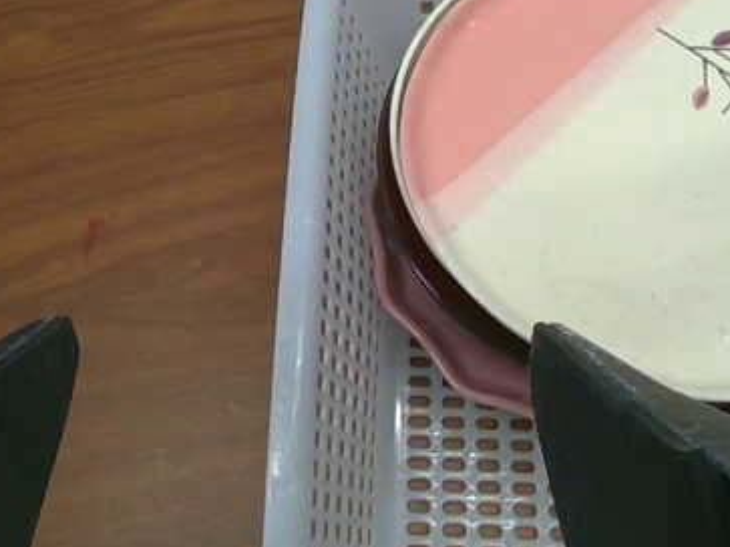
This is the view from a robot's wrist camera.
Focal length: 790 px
[request] Which side of the pink-and-cream plate at [666, 147] is the plastic bin at [413, 539] on in the image, left or right?
[reply] left
[request] vertically in the picture, does the pink-and-cream plate at [666, 147] go down or up to reach the plastic bin at [413, 539]?
[reply] down
